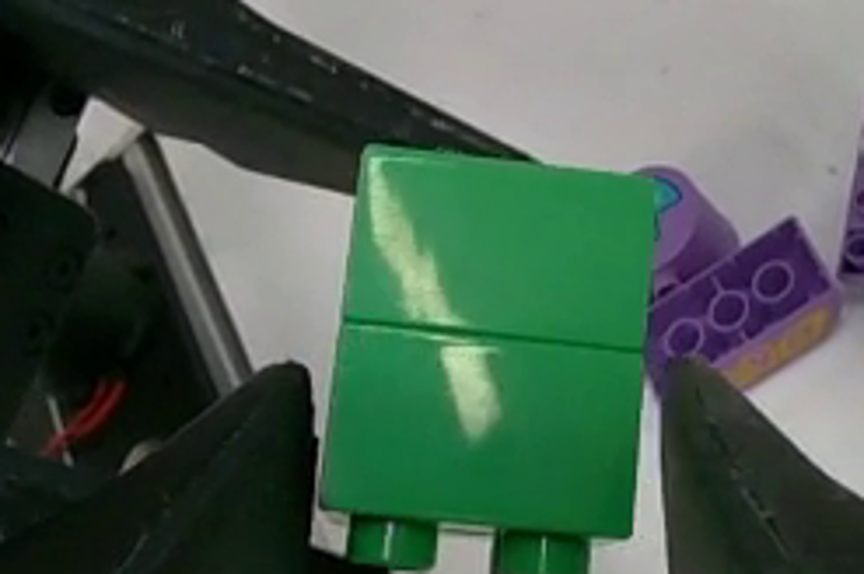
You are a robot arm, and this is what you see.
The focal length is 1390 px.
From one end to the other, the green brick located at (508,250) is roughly 3.1cm.
